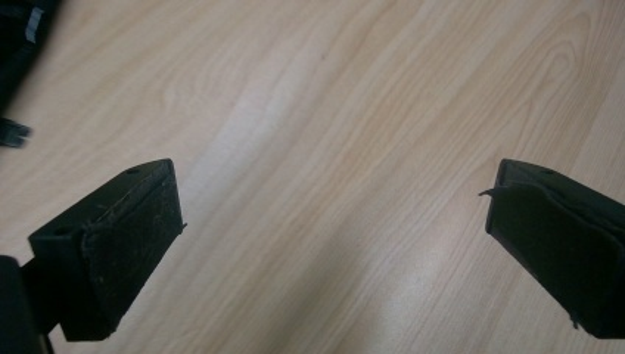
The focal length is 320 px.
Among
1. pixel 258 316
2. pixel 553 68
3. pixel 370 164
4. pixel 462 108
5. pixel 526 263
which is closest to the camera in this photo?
pixel 526 263

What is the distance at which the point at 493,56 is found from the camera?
8.20 inches

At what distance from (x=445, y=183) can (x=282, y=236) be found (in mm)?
90

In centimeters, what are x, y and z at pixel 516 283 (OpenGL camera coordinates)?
(9.9, -5.2, -15.5)

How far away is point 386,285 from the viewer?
14.8 cm

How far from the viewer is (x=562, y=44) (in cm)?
22.0

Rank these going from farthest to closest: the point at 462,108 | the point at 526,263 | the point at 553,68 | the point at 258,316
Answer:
the point at 553,68 → the point at 462,108 → the point at 258,316 → the point at 526,263

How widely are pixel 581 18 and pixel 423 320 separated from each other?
25.0 centimetres

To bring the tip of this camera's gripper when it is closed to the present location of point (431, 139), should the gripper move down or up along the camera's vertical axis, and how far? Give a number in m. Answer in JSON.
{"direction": "up", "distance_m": 0.023}

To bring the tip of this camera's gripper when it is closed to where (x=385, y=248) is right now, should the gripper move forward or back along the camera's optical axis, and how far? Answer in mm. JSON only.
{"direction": "forward", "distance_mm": 42}

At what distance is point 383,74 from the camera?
19.1 cm

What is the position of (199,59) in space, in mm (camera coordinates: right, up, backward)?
(-64, 67, -182)

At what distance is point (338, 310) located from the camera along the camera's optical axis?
142 millimetres

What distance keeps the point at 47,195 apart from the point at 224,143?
0.272 feet

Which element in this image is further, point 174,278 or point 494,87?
point 494,87

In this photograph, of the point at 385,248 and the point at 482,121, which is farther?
the point at 482,121

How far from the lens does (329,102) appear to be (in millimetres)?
180

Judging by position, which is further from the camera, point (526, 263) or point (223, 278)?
point (223, 278)

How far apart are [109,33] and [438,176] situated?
0.202 meters

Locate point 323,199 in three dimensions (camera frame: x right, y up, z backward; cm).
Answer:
(0.5, -1.1, -15.9)

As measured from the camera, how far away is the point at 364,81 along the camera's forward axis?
18.8 centimetres

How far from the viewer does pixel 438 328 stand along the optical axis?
5.65 inches

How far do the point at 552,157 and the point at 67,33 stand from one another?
0.287m

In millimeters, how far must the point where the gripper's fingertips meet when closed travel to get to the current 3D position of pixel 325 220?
48

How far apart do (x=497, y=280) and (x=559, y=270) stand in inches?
3.93

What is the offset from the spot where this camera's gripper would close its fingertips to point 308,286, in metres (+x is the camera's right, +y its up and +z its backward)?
(-0.012, -0.048, -0.033)

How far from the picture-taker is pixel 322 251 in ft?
0.494
